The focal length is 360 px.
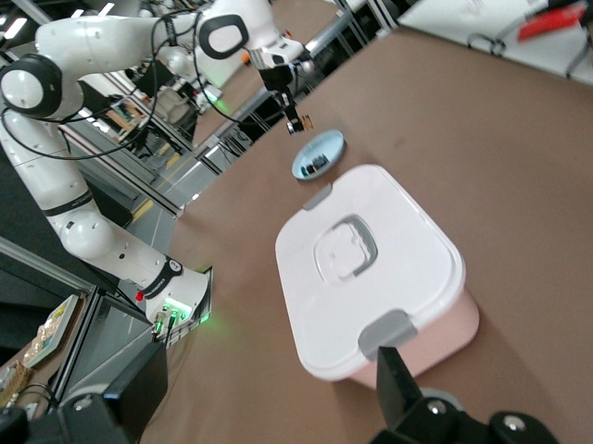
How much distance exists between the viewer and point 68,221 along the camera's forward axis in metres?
0.795

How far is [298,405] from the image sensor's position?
1.955 feet

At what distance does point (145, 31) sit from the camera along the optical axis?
706 millimetres

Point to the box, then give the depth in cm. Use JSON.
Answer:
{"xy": [371, 268], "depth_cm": 46.3}

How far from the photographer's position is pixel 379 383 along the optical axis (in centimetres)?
14.4

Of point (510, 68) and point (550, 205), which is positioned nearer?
point (550, 205)

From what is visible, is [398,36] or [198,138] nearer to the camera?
[398,36]

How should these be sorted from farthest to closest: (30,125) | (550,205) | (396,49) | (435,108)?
1. (396,49)
2. (435,108)
3. (30,125)
4. (550,205)

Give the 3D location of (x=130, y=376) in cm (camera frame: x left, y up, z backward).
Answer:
(5.8, -5.2, -12.2)

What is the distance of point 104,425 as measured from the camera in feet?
0.317

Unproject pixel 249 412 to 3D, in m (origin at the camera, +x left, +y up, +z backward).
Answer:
(0.090, -0.347, -0.656)

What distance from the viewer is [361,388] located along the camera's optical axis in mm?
544

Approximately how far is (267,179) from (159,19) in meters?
0.583

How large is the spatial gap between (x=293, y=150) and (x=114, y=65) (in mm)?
628

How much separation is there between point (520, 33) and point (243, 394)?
3.254ft

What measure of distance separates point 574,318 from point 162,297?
0.886 meters

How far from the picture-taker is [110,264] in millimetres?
869

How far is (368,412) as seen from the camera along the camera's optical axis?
1.688ft
